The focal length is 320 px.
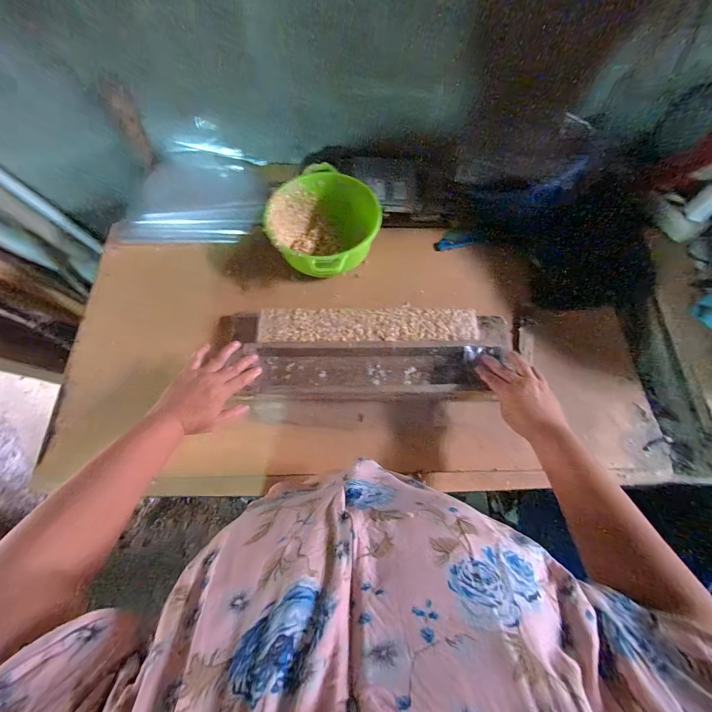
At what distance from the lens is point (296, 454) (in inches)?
21.13

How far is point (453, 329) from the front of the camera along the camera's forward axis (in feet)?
1.77

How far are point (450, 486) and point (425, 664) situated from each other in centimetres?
36.5

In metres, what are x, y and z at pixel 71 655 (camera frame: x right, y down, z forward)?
(-0.180, 0.189, 0.201)

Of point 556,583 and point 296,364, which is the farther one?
point 296,364

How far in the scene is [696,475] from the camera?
21.21 inches

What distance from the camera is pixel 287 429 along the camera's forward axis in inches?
21.09

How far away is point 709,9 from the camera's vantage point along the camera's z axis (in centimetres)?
49.3

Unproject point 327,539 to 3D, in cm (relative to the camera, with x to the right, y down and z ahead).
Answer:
(-2.3, 14.6, 25.4)

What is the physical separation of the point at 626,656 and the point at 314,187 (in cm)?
73.5

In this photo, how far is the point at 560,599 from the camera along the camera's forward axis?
0.786 ft

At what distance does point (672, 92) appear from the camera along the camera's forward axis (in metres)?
0.56

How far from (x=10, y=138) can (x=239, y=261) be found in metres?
0.70

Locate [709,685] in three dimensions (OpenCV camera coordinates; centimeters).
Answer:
(22.3, 20.9, 20.2)

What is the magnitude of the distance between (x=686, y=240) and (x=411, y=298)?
54.7cm

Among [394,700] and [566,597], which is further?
[566,597]

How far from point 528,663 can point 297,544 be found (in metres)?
0.16

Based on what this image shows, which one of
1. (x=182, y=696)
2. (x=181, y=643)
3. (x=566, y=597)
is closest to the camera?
(x=182, y=696)

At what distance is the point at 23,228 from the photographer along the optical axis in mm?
957

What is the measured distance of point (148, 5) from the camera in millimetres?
557

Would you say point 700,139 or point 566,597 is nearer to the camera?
point 566,597

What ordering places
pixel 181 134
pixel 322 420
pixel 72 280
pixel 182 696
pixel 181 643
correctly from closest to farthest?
pixel 182 696, pixel 181 643, pixel 322 420, pixel 181 134, pixel 72 280

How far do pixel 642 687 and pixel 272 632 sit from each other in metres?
0.22
